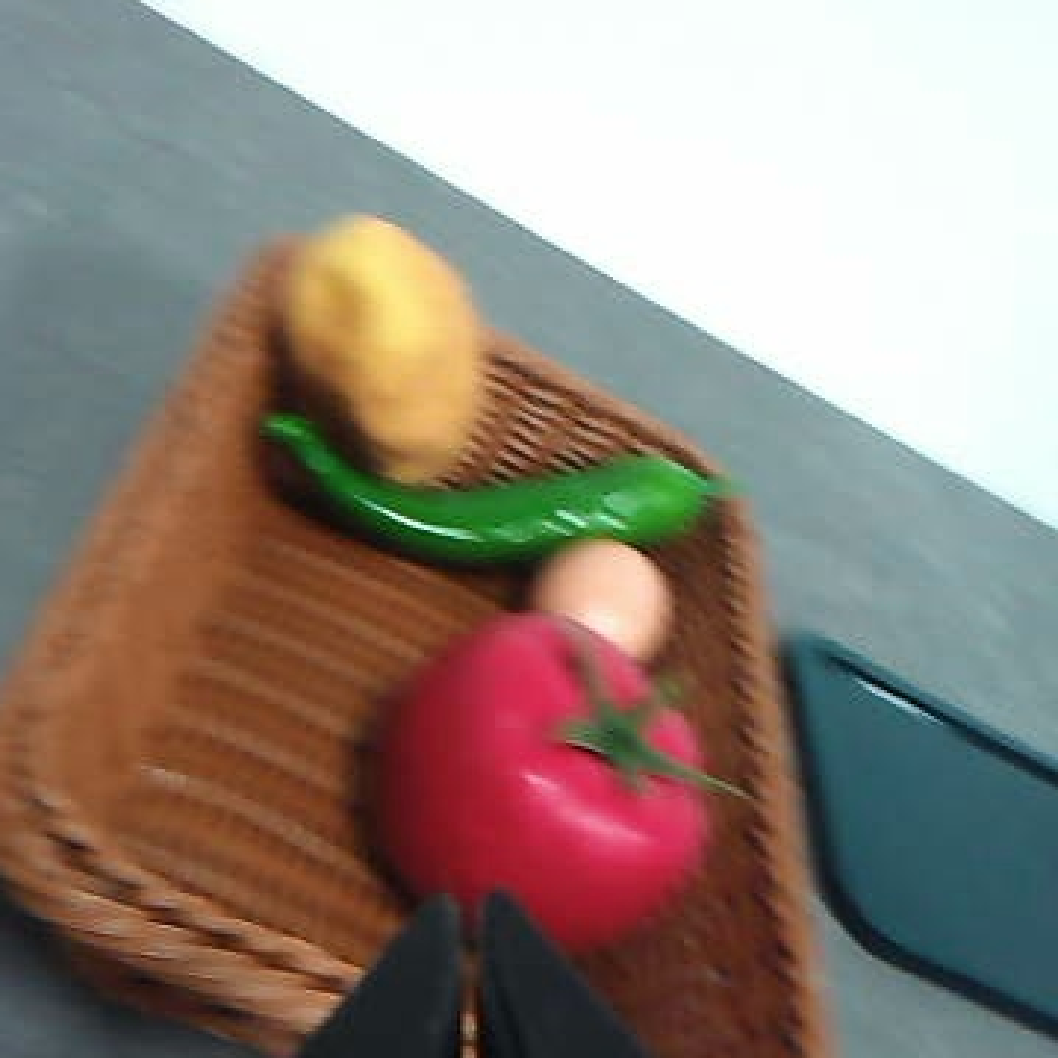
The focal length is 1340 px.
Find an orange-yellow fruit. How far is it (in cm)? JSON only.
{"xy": [381, 343], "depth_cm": 38.4}
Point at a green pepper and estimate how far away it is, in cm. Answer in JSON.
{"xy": [493, 514], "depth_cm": 43.8}
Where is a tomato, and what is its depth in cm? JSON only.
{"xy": [537, 776], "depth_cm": 30.0}
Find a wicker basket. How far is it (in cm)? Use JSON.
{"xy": [139, 758], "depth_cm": 32.6}
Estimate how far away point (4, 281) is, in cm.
44.8
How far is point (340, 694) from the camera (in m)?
0.38
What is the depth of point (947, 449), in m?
0.82
